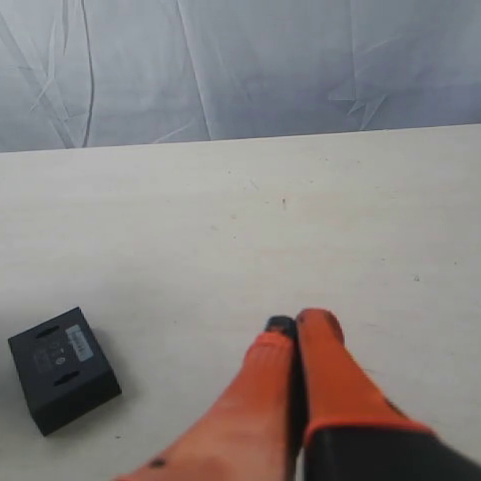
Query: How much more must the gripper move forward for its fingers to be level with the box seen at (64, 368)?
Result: 17.9 cm or so.
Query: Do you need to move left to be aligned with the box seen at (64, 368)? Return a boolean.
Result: true
